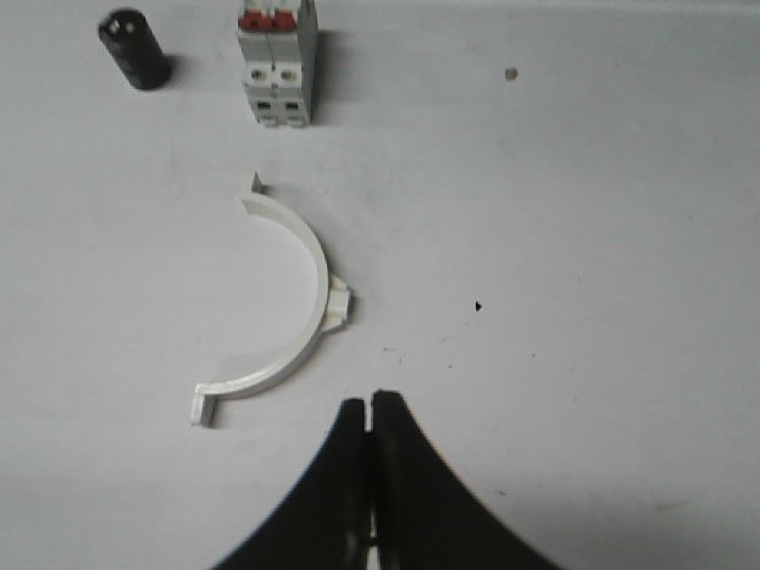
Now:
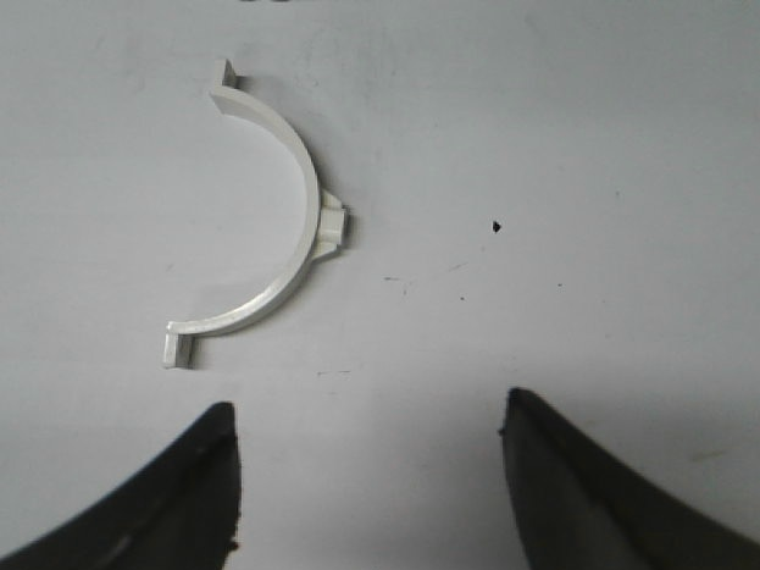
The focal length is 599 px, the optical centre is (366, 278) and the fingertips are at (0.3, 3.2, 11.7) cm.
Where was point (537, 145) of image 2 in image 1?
[509, 240]
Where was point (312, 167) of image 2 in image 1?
[323, 257]
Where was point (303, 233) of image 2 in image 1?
[314, 310]
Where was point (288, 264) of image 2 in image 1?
[301, 336]
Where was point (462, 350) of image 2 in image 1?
[451, 412]
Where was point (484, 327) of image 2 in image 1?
[469, 392]
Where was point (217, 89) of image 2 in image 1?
[247, 195]
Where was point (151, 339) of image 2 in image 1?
[179, 402]
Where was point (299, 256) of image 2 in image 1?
[310, 329]
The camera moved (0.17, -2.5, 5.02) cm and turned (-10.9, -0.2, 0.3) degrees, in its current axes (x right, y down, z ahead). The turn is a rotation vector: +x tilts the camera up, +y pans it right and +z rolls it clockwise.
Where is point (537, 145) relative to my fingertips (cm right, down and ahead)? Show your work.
Match in image 1: (509, 240)
Lens distortion: small
With the camera's turn undone = (509, 240) rotated by (10.9, 0.2, -0.3) degrees = (515, 122)
Shift in y = 122 - 145 = -23 px
Pixels from centre = 122 - 278 = -156 px
Depth = (focal length * move down - pixels from centre * move ahead) / shift = (599 * (-2.5) - (-156) * 5.02) / (-23) = (-1497.5 - (-783.12)) / (-23) = -714.38 / (-23) = 31.1 cm
Right of the camera = (x - centre x) * depth / focal length = (537 - 366) * 31.1 / 599 = 8.9 cm
Down from the camera = (y - centre y) * depth / focal length = (145 - 278) * 31.1 / 599 = -6.9 cm
Offset = (right, down, depth) - fingertips = (8.9, -6.9, 31.1) - (0.3, 3.2, 11.7) = (8.6, -10.1, 19.4) cm
Is that point where the fingertips would close? no
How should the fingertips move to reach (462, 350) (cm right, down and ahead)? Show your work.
Match in image 1: (451, 412)
Lens distortion: small
With the camera's turn undone = (451, 412) rotated by (10.9, 0.2, -0.3) degrees = (451, 295)
Shift in y = 295 - 350 = -55 px
Pixels from centre = 295 - 278 = 17 px
Depth = (focal length * move down - pixels from centre * move ahead) / shift = (599 * (-2.5) - 17 * 5.02) / (-55) = (-1497.5 - 85.34) / (-55) = -1582.84 / (-55) = 28.8 cm
Right of the camera = (x - centre x) * depth / focal length = (462 - 366) * 28.8 / 599 = 4.6 cm
Down from the camera = (y - centre y) * depth / focal length = (350 - 278) * 28.8 / 599 = 3.5 cm
Offset = (right, down, depth) - fingertips = (4.6, 3.5, 28.8) - (0.3, 3.2, 11.7) = (4.3, 0.3, 17.1) cm
Is that point where the fingertips would close? no
